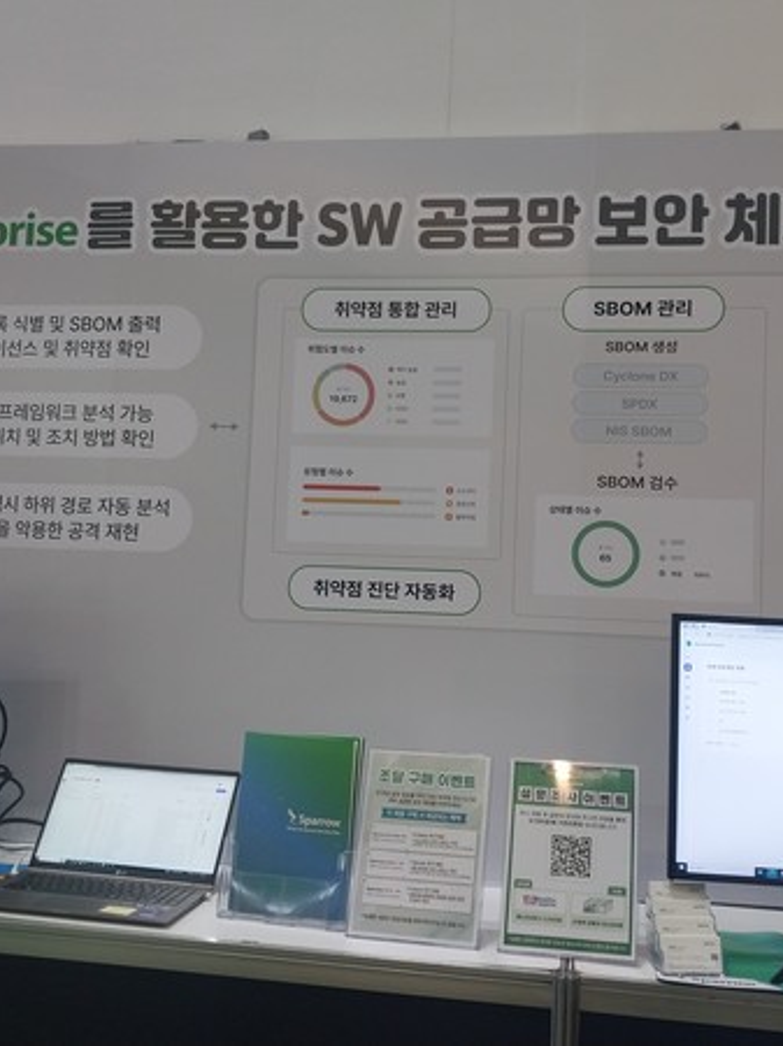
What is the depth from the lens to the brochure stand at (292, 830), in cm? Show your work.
Opposite edges: (300, 734), (282, 922)
Actual span parallel to the image plane ≈ 32.4 cm
Apparent span = sqrt((300 - 282)^2 + (922 - 734)^2) = 189 px
Focal length ≈ 1050 px
Distance = focal length * actual span / apparent span = 1050 * 32.4 / 189 = 180.0 cm
